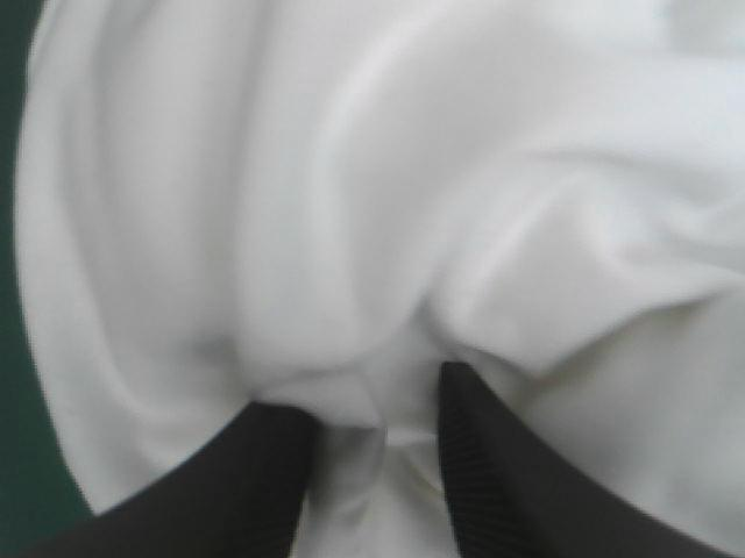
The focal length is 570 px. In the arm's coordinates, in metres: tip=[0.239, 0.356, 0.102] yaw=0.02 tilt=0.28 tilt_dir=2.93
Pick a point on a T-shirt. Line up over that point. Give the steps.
T-shirt: pixel (373, 174)
Where the gripper would land: (377, 403)
Error right in the picture ≈ -0.003 m
Error up in the picture ≈ 0.048 m
Picture right, in the arm's axes = (cos(yaw), sin(yaw)) = (cos(0.02), sin(0.02)) = (1.000, 0.020)
Picture up, in the arm's axes = (-sin(yaw), cos(yaw)) = (-0.020, 1.000)
Move = error right × picture right + error up × picture up = -0.003 × (1.000, 0.020) + 0.048 × (-0.020, 1.000) = (-0.004, 0.048) m
Target = tip + move = (0.239, 0.356) + (-0.004, 0.048) = (0.235, 0.404) m
Distance to move = √((-0.004)² + 0.048²) = 0.048 m
Lined up before moving (within 0.02 m)? 0.048 ≥ 0.02, so no
